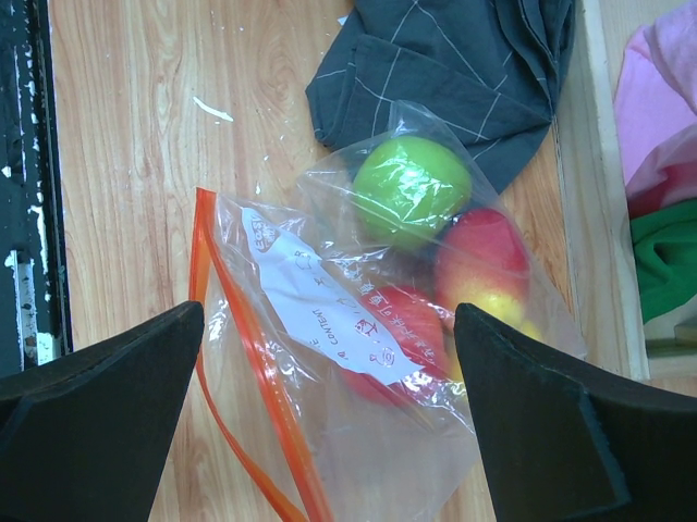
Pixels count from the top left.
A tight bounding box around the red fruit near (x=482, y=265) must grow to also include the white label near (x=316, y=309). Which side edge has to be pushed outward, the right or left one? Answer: left
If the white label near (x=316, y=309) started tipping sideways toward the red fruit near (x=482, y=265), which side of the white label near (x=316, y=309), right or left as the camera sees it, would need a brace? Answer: right
